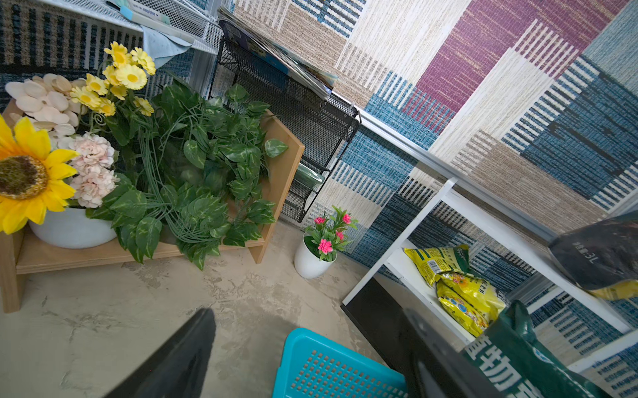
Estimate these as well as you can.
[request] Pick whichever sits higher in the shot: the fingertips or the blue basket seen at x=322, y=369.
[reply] The fingertips.
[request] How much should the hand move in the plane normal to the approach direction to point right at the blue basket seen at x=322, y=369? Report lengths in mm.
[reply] 21 mm to the right / 288 mm down.
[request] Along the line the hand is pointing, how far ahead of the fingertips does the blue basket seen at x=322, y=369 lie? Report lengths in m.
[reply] 0.126 m.
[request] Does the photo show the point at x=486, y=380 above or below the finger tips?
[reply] Below.
